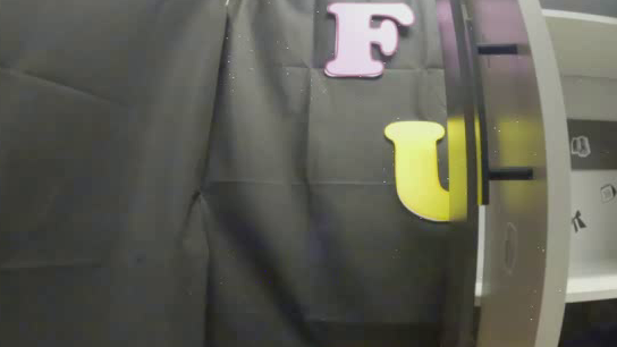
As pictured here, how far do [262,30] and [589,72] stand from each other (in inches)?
39.36

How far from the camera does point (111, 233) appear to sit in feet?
2.30

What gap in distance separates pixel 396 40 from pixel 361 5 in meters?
0.22

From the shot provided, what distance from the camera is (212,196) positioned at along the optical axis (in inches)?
40.30

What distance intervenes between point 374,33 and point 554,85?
98.8cm

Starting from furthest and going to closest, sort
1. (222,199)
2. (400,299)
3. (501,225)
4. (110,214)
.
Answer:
(222,199) > (400,299) > (110,214) > (501,225)

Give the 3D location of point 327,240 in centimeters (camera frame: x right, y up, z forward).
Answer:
(4.9, -20.3, 94.4)

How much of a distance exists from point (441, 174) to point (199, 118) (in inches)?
28.22

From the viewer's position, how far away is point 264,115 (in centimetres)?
105.9

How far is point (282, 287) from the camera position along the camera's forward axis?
0.95 metres

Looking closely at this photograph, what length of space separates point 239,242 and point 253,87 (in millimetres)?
531

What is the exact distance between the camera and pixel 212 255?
0.99 meters

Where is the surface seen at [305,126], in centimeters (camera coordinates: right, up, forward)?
(-0.9, 15.3, 102.8)

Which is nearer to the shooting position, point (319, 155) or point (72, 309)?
point (72, 309)

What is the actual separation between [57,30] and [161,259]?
0.66 metres

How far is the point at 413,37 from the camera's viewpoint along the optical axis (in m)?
1.03

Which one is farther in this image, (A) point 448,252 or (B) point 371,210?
(B) point 371,210

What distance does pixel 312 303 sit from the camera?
0.93 meters

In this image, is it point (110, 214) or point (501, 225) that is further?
point (110, 214)

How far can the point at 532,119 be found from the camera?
0.21 meters

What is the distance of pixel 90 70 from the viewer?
0.68 meters

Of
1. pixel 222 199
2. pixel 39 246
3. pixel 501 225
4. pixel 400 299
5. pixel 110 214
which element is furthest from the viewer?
pixel 222 199

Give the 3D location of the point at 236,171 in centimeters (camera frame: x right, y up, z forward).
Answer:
(-20.7, 0.7, 102.7)
